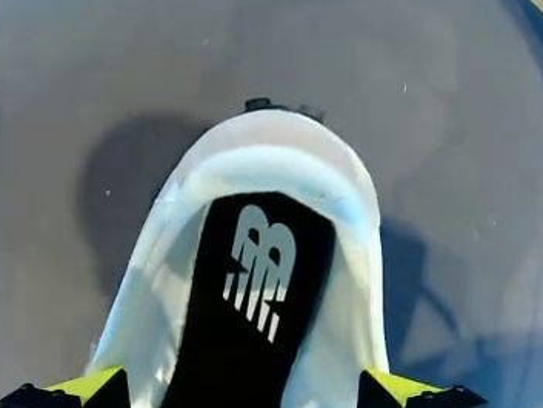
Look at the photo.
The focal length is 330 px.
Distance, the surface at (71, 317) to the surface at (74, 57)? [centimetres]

17.5 cm.

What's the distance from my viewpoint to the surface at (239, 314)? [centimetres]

14.1 cm.

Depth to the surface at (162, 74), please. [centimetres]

18.1 cm.

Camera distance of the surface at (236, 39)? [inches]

7.3 in.

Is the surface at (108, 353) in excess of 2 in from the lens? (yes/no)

Yes.

